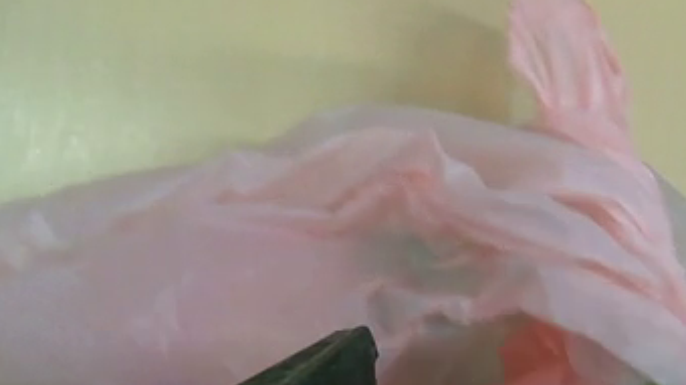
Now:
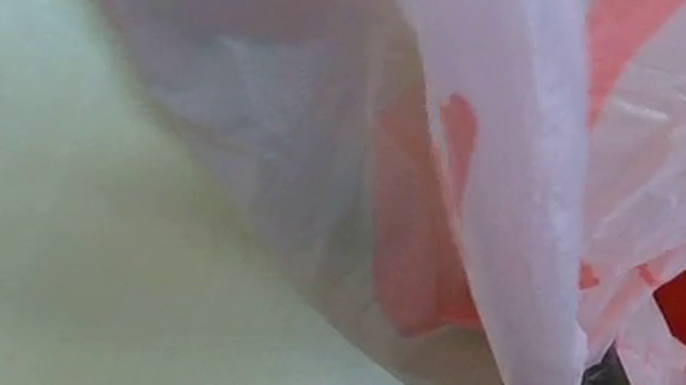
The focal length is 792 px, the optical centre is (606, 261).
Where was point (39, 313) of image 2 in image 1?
out of view
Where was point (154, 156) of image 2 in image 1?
out of view
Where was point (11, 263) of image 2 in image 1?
out of view
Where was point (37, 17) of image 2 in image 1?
out of view
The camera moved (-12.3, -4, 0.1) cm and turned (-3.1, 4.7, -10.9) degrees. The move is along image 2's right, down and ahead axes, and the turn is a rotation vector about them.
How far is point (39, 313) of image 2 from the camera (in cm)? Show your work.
Same point in image 1: out of view, so can't triangulate
Estimated depth ~ 19.1 cm
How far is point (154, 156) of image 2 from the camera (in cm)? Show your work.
Same point in image 1: out of view, so can't triangulate
Estimated depth ~ 19.9 cm
